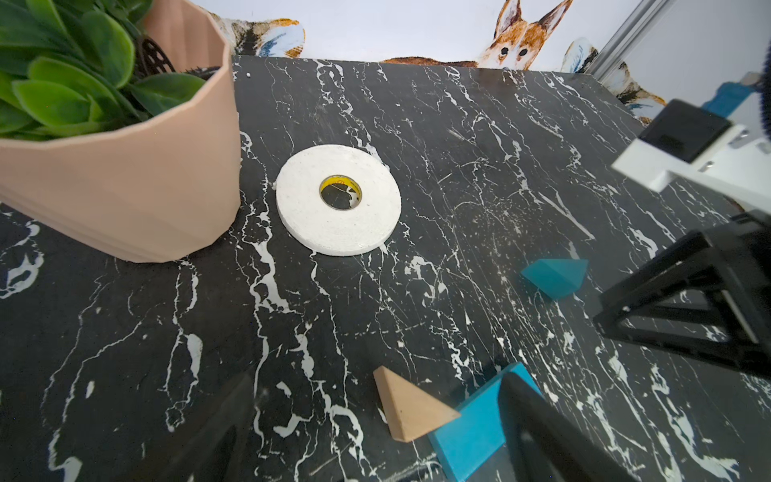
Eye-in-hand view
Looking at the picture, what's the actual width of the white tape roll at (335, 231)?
Around 4.7 inches across.
